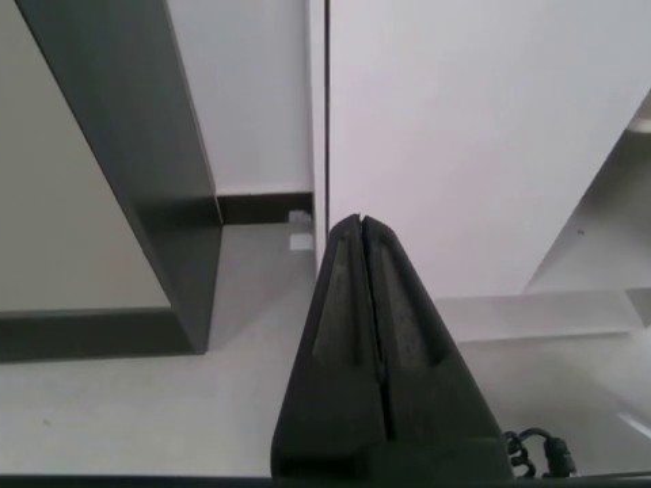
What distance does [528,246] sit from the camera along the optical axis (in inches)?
15.72

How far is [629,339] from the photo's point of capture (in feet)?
1.866

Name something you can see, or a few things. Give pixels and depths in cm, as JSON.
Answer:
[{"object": "shut door", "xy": [476, 136], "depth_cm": 30.8}]

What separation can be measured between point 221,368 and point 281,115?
1.017 feet

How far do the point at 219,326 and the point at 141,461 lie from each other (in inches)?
6.77

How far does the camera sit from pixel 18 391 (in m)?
0.520

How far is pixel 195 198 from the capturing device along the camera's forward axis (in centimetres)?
52.5

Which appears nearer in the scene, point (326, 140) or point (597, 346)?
point (326, 140)

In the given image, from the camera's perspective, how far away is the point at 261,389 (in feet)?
1.705

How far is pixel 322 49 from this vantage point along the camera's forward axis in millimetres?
260

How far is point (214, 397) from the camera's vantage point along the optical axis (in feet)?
1.690

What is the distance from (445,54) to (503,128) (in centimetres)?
7.2

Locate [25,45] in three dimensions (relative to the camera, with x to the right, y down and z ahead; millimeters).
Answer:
(-168, -111, 249)

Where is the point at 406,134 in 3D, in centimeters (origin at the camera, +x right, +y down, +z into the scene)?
(5.5, -7.4, 30.5)

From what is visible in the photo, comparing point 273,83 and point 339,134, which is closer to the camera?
point 339,134

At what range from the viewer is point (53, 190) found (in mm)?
331

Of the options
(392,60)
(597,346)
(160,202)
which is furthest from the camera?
(597,346)

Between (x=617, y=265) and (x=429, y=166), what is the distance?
301 millimetres
